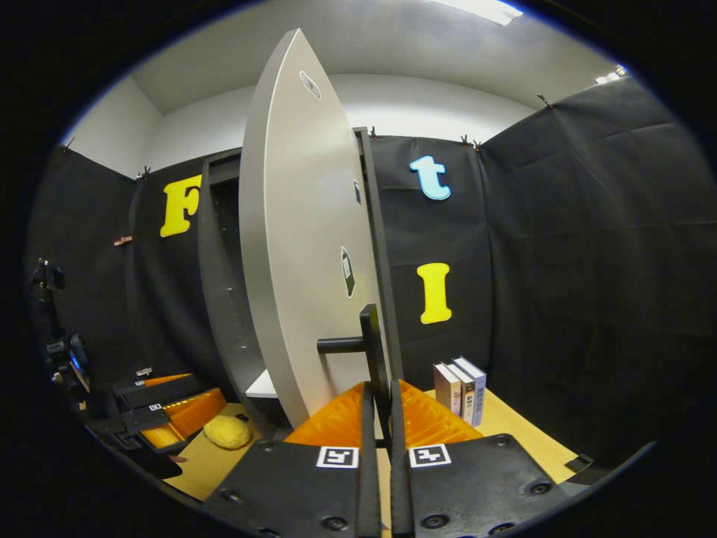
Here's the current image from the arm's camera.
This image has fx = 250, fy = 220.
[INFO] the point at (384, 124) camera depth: 103 cm
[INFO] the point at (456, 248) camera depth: 93 cm
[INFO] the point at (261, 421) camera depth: 43 cm
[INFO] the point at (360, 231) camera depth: 30 cm
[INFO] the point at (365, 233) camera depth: 34 cm
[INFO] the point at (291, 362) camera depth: 10 cm
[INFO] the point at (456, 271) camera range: 92 cm
